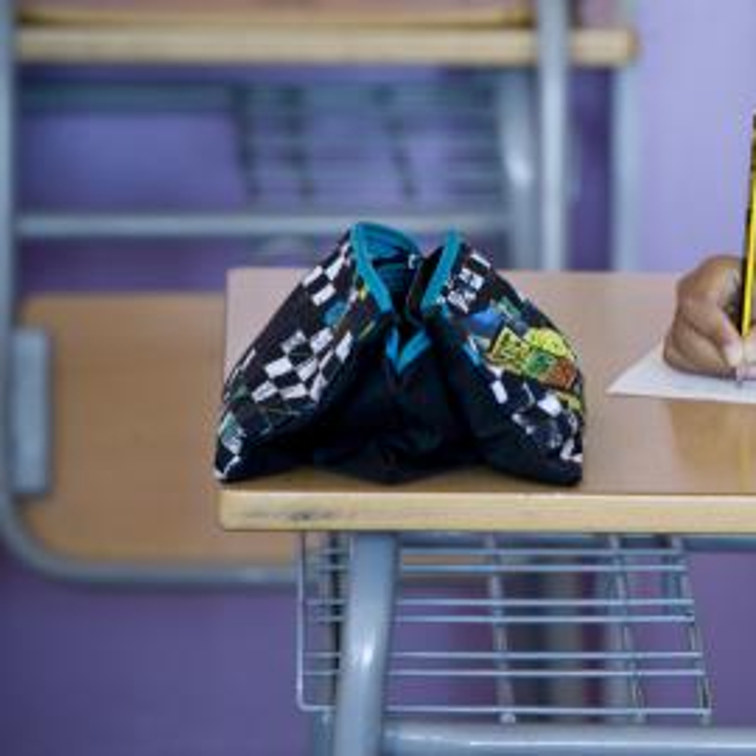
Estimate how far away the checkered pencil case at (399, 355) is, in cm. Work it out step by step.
Edge pixels: (224, 380), (584, 380)
Physical span ≈ 23.3 cm
Apparent span = 584 − 224 = 360 px
Focal length ≈ 5820 px
Depth = focal length × physical span ÷ apparent span = 5820 × 23.3 ÷ 360 = 376.7 cm
